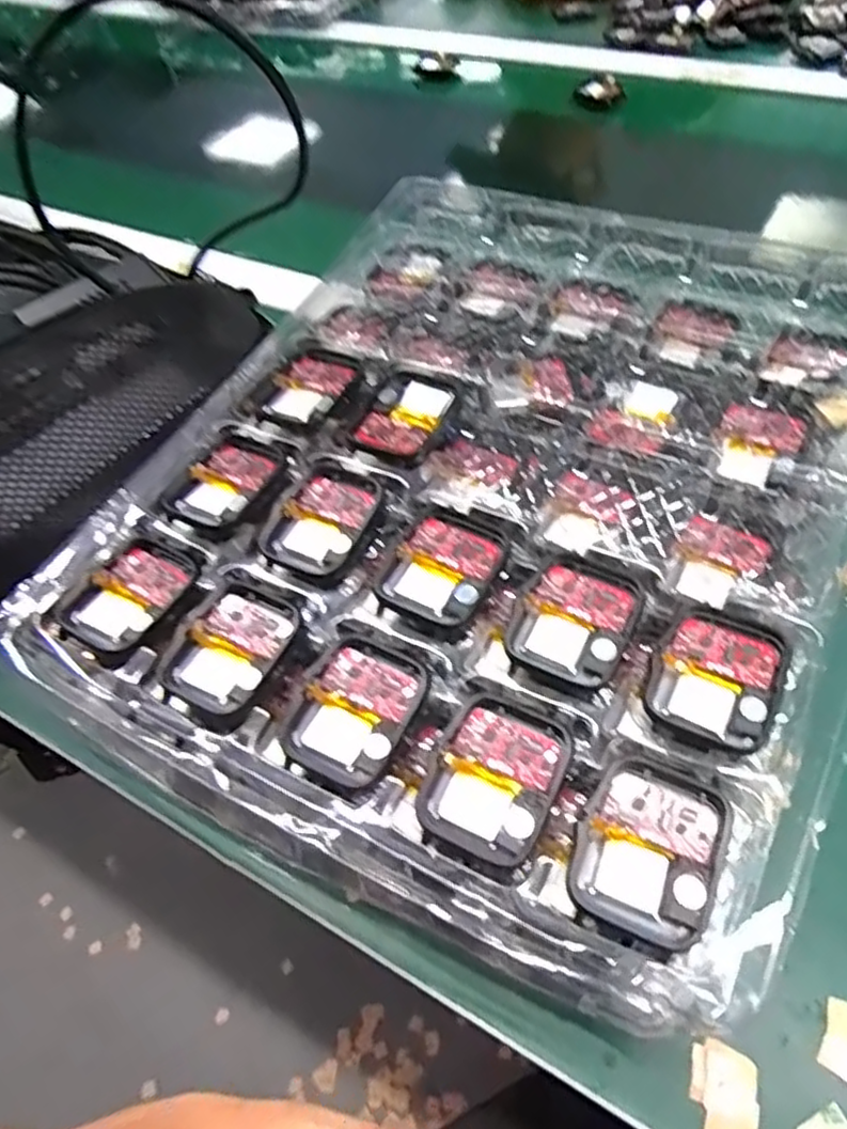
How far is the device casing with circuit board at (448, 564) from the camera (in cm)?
24.6
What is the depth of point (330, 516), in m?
0.259
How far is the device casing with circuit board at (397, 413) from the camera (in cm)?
28.6
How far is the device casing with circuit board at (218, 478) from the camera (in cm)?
28.0
